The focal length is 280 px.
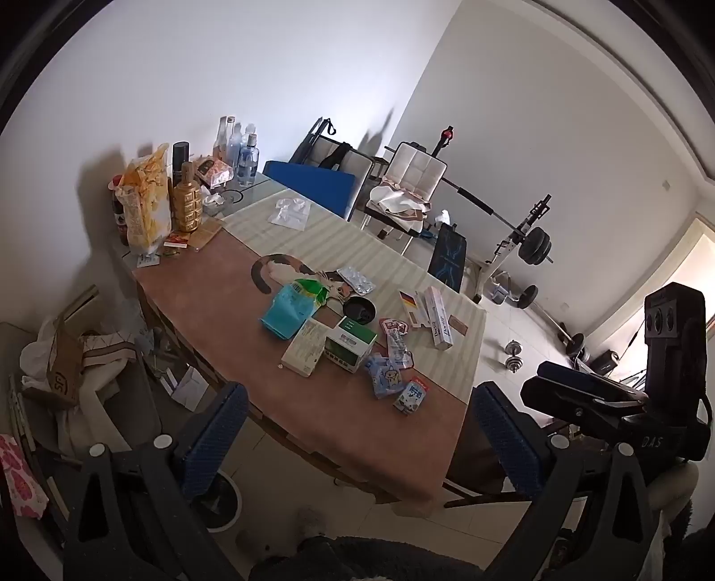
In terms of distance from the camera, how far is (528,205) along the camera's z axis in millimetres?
2107

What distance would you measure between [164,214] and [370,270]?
25.98 inches

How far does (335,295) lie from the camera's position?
762mm

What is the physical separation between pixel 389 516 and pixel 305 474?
45.5cm

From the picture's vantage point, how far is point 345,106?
135.3 cm

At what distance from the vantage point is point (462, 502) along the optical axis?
1.01 metres

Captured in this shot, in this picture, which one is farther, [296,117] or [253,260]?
[296,117]

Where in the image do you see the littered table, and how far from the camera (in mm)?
(367,429), 552 mm

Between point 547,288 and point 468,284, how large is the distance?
1013 mm

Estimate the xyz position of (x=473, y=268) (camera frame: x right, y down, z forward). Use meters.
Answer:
(1.212, -0.354, 2.700)

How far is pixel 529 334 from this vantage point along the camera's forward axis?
2.38 m

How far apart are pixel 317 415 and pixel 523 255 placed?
7.344ft

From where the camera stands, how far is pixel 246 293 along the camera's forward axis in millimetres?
660

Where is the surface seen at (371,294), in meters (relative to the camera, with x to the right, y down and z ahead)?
(0.041, -0.023, 0.812)

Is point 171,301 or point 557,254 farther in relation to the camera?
point 557,254

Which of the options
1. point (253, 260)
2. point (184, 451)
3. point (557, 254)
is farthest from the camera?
point (557, 254)

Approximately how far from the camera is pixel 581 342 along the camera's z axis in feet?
7.57

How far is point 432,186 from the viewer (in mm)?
1945
